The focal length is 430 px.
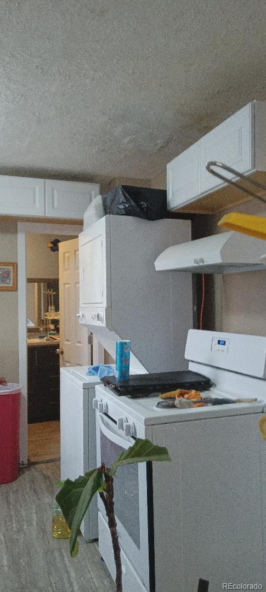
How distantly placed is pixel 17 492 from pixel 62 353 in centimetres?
173

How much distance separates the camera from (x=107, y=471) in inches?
42.3

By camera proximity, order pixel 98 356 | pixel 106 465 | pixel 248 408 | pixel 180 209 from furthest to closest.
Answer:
pixel 98 356 → pixel 180 209 → pixel 106 465 → pixel 248 408

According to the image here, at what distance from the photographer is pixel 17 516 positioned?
2.87 metres

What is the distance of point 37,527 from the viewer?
2.72 meters

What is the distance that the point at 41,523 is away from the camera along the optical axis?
277 cm

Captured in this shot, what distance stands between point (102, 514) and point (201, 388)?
848 millimetres

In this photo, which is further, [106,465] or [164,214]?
[164,214]

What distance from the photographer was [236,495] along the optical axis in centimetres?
181

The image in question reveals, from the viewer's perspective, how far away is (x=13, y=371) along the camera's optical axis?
3820 mm

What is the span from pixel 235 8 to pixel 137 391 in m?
1.67

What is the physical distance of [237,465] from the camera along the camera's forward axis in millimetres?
1816

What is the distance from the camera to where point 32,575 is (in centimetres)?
226

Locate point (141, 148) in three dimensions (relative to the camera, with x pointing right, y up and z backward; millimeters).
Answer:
(58, 1029, -3039)

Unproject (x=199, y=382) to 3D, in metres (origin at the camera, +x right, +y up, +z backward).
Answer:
(0.35, -0.46, -2.28)

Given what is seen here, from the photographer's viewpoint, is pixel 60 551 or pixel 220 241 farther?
pixel 60 551

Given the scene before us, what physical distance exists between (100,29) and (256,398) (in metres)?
1.70

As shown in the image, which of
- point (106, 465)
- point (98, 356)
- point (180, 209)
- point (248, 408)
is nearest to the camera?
point (248, 408)

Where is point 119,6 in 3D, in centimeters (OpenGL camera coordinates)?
(-5, 106, -159)

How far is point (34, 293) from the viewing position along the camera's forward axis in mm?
5656

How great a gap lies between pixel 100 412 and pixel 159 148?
1839 mm

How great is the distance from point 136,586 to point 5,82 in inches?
92.9

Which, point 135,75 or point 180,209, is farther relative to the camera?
point 180,209
